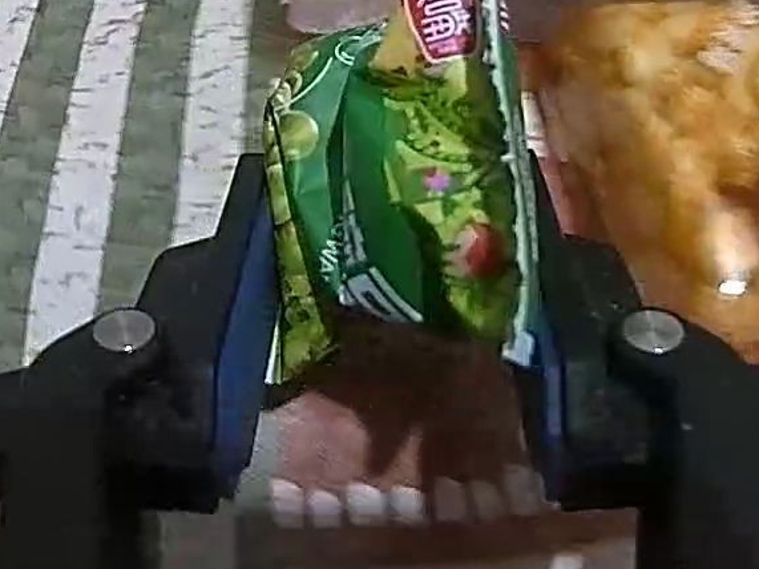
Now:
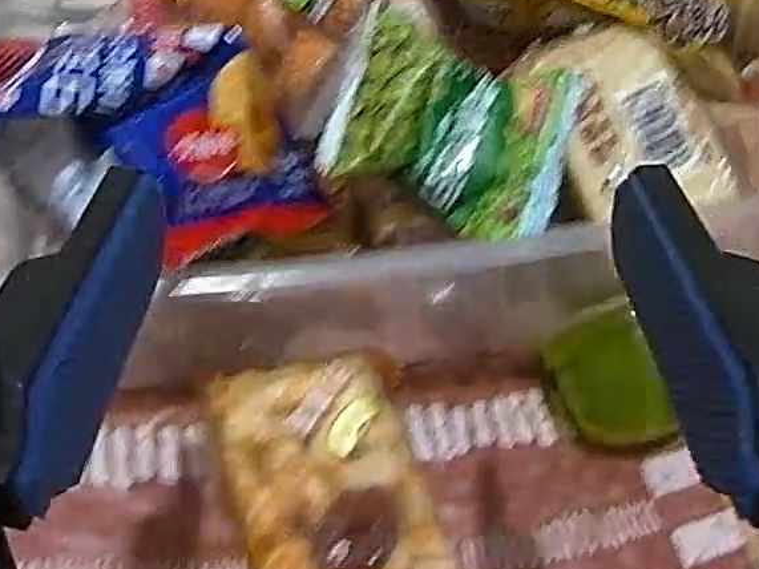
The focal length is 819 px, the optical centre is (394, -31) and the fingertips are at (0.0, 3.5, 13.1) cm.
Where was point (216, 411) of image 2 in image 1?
[609, 50]
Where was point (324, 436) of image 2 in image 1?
[747, 79]
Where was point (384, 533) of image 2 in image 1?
out of view
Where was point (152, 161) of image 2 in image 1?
out of view
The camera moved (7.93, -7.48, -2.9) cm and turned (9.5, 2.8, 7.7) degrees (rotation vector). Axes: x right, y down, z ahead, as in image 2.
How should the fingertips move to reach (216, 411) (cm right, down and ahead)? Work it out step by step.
Match in image 1: (609, 50)
Lens distortion: too large to triangulate
Depth ≈ 17.5 cm
Right of the camera ≈ -4.3 cm
Down from the camera ≈ 10.8 cm
From the fingertips = (right, down, depth) - fingertips = (-4.3, 10.8, 17.5) - (0.0, 3.5, 13.1) = (-4.3, 7.3, 4.4) cm
Between the fingers? no
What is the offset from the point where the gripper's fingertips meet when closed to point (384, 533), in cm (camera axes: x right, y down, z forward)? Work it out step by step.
Match in image 1: out of view, so can't triangulate
Depth ≈ 15.4 cm
Right of the camera ≈ -0.2 cm
Down from the camera ≈ 12.8 cm
From the fingertips = (right, down, depth) - fingertips = (-0.2, 12.8, 15.4) - (0.0, 3.5, 13.1) = (-0.2, 9.3, 2.3) cm
Between the fingers? no
